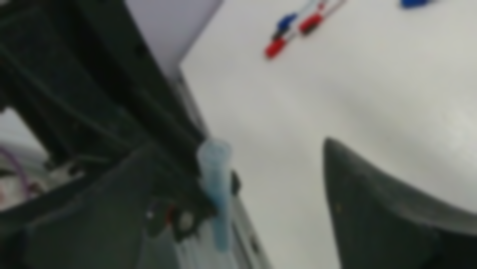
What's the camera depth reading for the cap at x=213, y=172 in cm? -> ~16.2 centimetres
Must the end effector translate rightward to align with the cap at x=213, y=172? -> no
